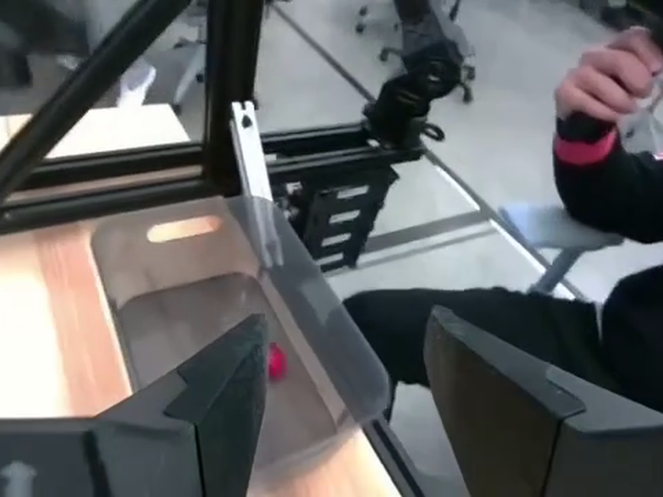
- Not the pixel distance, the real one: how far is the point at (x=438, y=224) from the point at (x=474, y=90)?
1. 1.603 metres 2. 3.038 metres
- 1
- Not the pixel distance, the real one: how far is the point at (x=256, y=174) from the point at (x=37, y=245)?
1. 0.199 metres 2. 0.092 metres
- 1
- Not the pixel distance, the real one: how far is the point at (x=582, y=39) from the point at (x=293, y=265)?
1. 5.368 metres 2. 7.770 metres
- 1
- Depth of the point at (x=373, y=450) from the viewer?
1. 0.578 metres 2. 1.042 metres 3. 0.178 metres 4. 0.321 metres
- 4
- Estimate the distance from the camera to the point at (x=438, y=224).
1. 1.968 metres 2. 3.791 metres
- 1
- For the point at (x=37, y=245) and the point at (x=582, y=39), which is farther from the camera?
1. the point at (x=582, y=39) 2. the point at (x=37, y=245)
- 1
